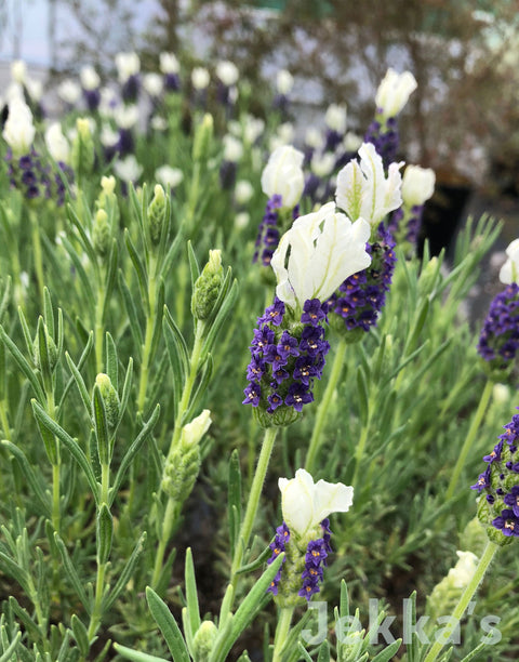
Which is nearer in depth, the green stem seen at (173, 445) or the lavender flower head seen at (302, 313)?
lavender flower head
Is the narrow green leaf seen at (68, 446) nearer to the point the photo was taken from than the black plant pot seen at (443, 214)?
yes
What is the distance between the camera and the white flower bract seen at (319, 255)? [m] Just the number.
0.206
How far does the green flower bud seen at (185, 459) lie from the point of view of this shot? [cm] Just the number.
23.4
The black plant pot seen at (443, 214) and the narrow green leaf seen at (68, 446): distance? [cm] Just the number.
75.3
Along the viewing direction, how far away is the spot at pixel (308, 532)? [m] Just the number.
0.215
